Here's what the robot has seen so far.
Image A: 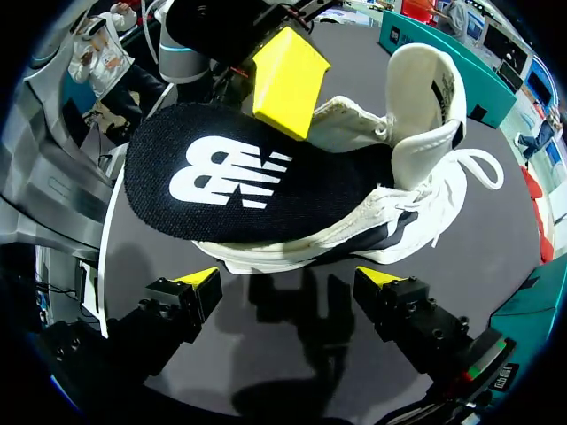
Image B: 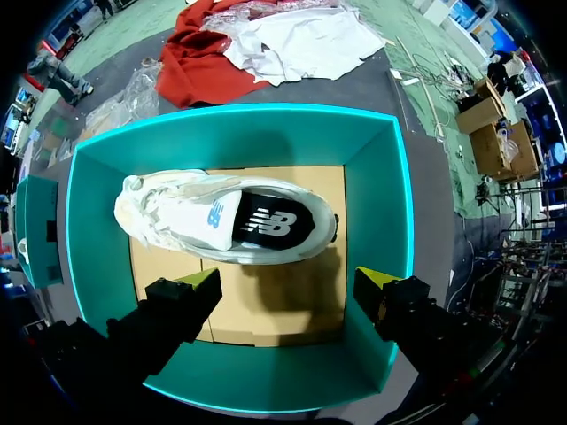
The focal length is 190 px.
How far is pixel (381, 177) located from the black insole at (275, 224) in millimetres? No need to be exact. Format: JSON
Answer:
{"estimate_mm": 122}
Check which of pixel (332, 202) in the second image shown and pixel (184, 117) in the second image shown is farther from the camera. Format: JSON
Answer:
{"estimate": "pixel (332, 202) in the second image shown"}
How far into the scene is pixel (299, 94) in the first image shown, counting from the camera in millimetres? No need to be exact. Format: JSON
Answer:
{"estimate_mm": 60}
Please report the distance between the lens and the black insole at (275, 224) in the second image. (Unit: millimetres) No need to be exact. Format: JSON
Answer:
{"estimate_mm": 206}
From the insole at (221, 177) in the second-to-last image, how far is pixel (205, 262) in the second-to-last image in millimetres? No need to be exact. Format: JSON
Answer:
{"estimate_mm": 163}
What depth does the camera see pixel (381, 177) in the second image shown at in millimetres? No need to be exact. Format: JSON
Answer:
{"estimate_mm": 164}
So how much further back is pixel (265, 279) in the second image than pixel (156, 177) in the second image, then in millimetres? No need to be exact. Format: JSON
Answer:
{"estimate_mm": 42}
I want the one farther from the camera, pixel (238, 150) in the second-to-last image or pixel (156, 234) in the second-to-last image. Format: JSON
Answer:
{"estimate": "pixel (156, 234) in the second-to-last image"}
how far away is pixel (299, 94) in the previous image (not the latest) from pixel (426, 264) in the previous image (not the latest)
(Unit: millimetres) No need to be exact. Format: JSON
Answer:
{"estimate_mm": 212}
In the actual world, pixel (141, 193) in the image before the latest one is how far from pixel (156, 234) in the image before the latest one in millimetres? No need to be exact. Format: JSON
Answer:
{"estimate_mm": 216}
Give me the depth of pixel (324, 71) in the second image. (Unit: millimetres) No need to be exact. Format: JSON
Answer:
{"estimate_mm": 1109}
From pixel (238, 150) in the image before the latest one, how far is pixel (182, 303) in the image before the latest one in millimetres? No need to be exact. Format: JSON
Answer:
{"estimate_mm": 65}
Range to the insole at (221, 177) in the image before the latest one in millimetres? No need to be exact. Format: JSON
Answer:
{"estimate_mm": 57}
